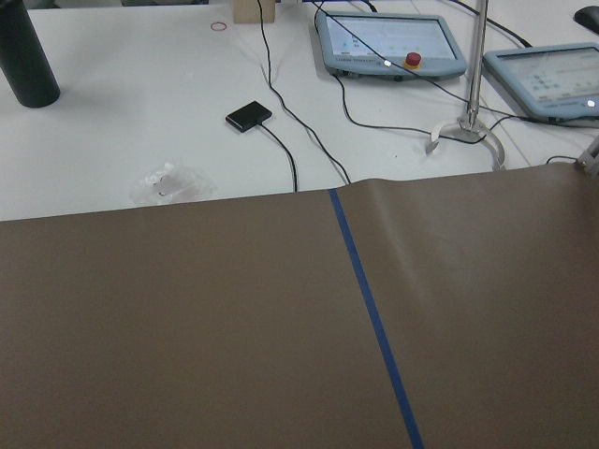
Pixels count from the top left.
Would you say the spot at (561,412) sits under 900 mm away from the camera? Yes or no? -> Yes.
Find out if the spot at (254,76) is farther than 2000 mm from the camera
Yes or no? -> No.
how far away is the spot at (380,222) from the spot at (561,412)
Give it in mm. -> 255
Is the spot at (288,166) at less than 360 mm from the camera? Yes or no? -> No.
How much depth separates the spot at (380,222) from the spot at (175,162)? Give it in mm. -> 94
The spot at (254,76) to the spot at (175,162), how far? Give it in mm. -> 248
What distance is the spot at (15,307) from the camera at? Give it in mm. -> 414
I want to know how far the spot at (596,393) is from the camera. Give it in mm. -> 413
